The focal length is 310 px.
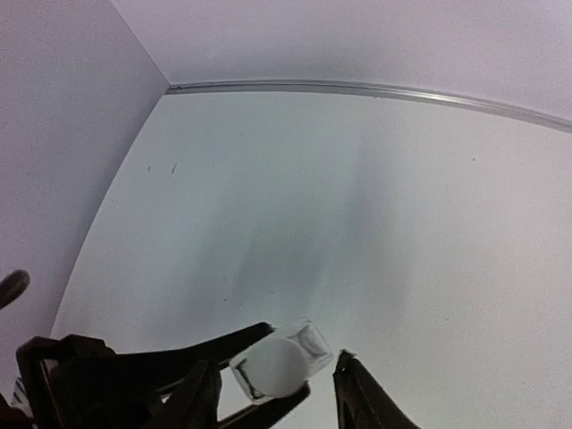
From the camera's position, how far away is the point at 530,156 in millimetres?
352

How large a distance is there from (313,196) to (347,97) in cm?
19.5

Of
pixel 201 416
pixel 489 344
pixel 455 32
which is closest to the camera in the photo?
pixel 201 416

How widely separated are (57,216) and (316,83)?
548 mm

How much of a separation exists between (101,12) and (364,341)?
2.374 ft

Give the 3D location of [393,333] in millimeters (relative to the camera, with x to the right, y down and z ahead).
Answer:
(131, 136, 319)

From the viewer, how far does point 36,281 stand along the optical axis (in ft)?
1.446

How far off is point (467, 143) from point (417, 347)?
29.7cm

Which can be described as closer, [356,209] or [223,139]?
[356,209]

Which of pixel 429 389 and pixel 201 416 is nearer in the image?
pixel 201 416

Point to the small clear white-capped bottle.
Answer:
[266, 368]

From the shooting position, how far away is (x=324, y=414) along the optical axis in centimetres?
29.9

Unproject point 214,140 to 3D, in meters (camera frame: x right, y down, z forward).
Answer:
(-0.114, -0.132, 0.525)

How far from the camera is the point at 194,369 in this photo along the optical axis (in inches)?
3.26

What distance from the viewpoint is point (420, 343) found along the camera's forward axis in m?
0.305

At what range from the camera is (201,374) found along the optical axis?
82mm

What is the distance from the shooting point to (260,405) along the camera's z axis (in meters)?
0.092

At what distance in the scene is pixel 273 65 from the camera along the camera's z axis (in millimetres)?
541
